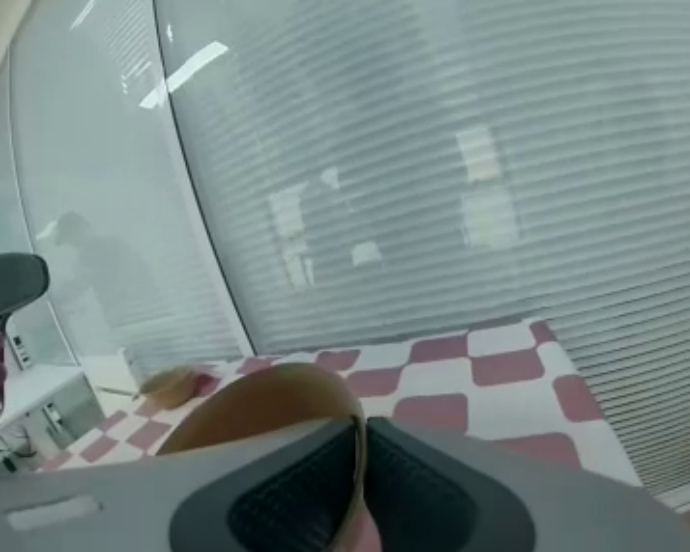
Depth estimate for the bowl seen at 259,408, please.

14.7 cm

What's the camera's distance to the spot at pixel 325,161?

43.6 cm

The spot at pixel 149,219 and the spot at pixel 402,53: which of them is farther from the lens?

the spot at pixel 149,219

